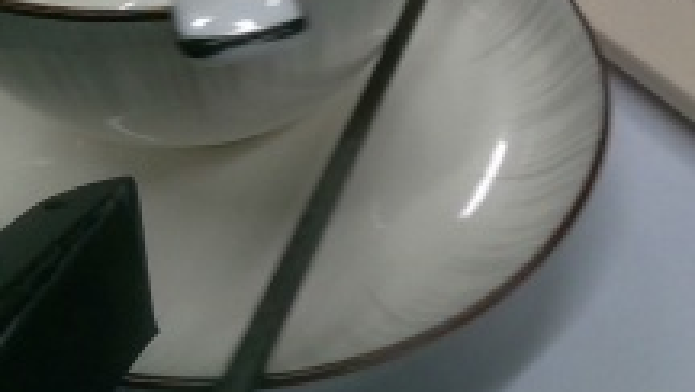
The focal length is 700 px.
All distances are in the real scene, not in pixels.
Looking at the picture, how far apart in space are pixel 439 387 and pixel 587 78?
0.087m

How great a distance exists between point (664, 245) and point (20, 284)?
163 millimetres

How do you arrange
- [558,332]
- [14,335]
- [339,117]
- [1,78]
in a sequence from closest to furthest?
[14,335] → [1,78] → [558,332] → [339,117]

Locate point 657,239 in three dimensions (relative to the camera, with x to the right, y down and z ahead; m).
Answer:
(0.085, 0.012, 0.185)

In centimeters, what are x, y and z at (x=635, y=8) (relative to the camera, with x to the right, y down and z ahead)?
(10.5, -6.8, 24.3)

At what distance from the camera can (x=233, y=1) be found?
101 millimetres

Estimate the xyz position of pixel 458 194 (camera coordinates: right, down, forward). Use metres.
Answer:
(0.029, -0.001, 0.183)

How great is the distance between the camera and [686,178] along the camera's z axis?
19.8 centimetres

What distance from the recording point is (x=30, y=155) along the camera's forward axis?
0.188 m

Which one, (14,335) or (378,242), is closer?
(14,335)

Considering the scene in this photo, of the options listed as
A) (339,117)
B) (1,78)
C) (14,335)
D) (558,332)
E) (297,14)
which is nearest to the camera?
(14,335)

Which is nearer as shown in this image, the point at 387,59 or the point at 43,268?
the point at 43,268

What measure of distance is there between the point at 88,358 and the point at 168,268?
9.0cm

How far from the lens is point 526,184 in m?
0.175

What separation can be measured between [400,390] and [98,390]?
8.8cm

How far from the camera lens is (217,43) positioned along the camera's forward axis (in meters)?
0.093

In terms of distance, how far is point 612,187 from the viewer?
195 mm

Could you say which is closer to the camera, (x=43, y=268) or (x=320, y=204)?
(x=43, y=268)

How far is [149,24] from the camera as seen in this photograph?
0.399 ft

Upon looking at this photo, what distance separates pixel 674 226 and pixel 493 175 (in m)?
0.053

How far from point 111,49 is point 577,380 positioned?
0.123 metres

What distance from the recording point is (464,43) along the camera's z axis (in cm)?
21.5

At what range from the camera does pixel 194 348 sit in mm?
153
